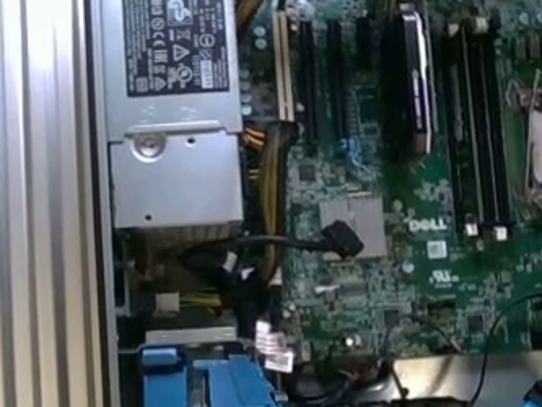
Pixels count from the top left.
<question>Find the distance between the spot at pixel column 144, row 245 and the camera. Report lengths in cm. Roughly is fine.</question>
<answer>34cm</answer>
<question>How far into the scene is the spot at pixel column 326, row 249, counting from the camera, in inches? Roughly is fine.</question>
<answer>15in</answer>
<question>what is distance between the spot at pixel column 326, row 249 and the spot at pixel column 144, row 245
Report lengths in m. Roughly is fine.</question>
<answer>0.11m</answer>
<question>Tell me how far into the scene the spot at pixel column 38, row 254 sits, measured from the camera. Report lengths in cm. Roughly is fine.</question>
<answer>46cm</answer>
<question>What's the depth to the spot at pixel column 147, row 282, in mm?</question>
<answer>366mm</answer>
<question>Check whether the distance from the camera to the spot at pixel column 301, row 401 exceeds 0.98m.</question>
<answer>nope</answer>
